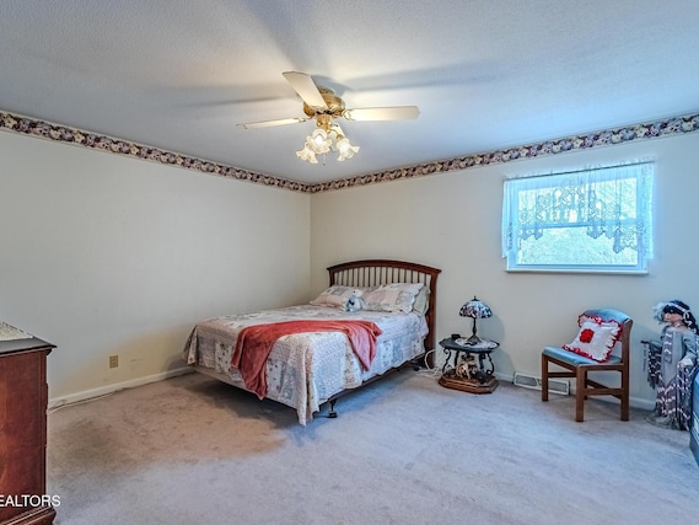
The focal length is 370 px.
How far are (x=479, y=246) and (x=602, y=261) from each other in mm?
1123

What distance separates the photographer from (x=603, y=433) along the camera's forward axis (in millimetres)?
2747

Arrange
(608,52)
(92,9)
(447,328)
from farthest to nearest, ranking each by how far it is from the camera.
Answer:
(447,328) → (608,52) → (92,9)

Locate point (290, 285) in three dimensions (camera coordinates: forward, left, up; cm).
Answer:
(543, 88, -34)

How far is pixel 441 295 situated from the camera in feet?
14.3

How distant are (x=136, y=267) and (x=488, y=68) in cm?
356

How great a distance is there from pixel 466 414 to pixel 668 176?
8.60ft

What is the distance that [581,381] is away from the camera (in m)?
2.89

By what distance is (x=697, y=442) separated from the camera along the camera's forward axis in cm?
235

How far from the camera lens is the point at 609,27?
188cm

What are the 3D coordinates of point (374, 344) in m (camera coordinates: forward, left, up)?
(3.37, -0.22, -0.75)

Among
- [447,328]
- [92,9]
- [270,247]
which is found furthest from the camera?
[270,247]

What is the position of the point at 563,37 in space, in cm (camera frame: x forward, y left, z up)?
(195, -112, 118)

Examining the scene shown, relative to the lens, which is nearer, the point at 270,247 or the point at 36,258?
the point at 36,258

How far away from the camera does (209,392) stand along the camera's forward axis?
11.5 ft

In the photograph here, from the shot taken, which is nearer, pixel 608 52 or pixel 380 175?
pixel 608 52

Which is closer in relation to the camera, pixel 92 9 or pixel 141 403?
pixel 92 9

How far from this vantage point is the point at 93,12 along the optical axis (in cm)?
173

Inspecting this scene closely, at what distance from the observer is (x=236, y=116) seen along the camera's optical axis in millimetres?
2988

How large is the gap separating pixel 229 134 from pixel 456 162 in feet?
8.18

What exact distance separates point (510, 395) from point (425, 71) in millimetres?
2924

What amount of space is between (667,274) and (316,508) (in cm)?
332

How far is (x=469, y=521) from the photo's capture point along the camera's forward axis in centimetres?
181
